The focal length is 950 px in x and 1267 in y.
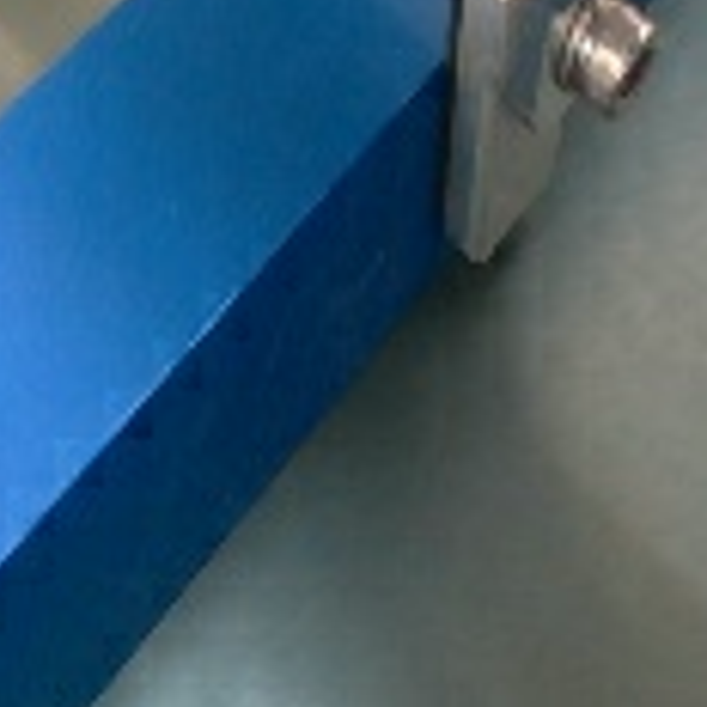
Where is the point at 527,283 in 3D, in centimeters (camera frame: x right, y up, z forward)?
(2.7, 0.8, 14.8)

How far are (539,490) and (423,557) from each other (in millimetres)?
18

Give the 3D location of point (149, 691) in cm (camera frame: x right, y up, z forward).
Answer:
(-2.7, -3.3, 12.5)

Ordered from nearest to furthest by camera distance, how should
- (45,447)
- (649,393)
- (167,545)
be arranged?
(45,447) → (167,545) → (649,393)

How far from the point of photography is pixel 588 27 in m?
0.111

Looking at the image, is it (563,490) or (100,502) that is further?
(563,490)

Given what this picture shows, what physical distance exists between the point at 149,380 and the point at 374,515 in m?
0.045

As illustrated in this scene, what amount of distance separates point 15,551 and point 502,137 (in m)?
0.069

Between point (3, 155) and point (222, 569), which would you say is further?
point (222, 569)

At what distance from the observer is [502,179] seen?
12.7cm

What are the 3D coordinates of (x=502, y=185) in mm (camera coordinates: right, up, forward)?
(20, 17, 128)

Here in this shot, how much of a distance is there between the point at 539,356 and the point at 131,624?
65mm

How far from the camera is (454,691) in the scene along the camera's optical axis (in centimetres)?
12.5

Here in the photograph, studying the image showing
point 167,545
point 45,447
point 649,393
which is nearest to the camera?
point 45,447

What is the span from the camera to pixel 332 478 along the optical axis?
0.446 ft

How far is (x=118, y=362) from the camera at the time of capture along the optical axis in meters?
0.100

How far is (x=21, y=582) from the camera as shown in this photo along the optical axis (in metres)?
0.096

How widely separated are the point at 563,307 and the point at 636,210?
0.019 m

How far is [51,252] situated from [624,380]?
8.3 cm

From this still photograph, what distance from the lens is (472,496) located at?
13.5 cm

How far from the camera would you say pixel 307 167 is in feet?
0.361

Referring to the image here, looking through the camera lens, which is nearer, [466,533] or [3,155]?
[3,155]

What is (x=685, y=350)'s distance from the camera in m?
0.143
